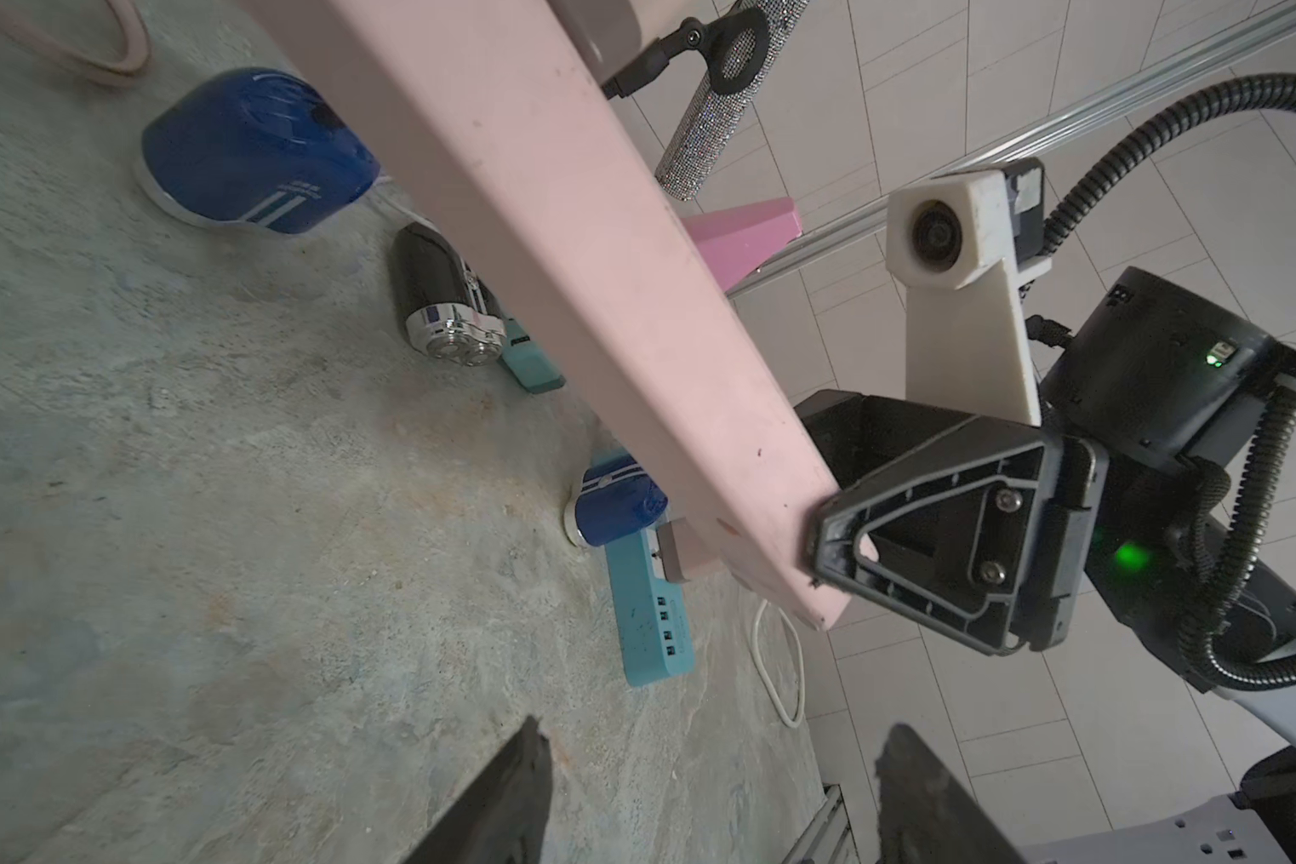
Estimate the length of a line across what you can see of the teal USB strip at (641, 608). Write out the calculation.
Physical size ≈ 5.0 cm
Opposite edges: (615, 614), (683, 600)
Apparent size = √((683 − 615)² + (614 − 600)²) = 69 px
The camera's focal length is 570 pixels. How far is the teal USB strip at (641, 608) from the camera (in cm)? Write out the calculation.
Depth = focal length × physical size ÷ apparent size = 570 × 5.0 ÷ 69 = 41.3 cm
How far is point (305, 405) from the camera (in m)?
0.232
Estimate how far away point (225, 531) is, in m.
0.190
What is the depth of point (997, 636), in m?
0.171
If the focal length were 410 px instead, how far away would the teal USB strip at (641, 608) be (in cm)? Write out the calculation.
Depth = focal length × physical size ÷ apparent size = 410 × 5.0 ÷ 69 = 29.7 cm
